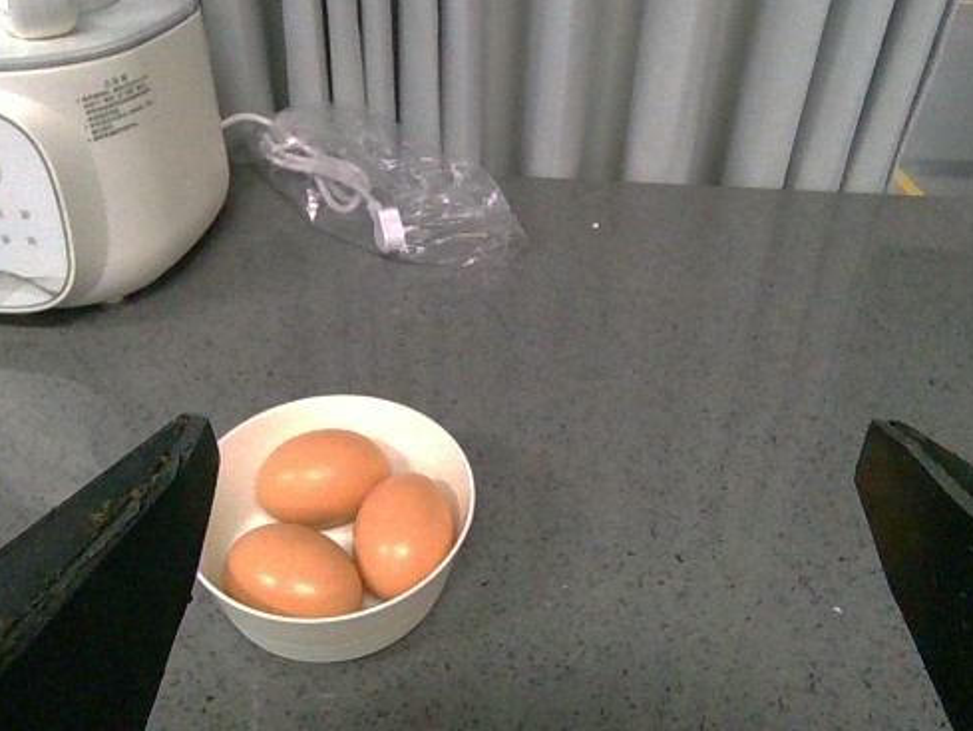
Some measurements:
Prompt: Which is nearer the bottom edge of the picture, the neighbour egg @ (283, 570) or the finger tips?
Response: The neighbour egg @ (283, 570).

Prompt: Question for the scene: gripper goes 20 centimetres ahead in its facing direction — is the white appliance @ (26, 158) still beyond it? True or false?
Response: True.

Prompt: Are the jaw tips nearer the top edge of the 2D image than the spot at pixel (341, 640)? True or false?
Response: True.

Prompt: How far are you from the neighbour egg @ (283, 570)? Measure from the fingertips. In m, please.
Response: ~0.230 metres.

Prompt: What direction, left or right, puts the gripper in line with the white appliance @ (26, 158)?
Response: Left.

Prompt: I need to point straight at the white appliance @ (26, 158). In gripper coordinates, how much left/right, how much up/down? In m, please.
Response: Left by 0.241 metres / down by 0.093 metres.

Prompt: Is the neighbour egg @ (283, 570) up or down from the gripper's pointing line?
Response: Down.

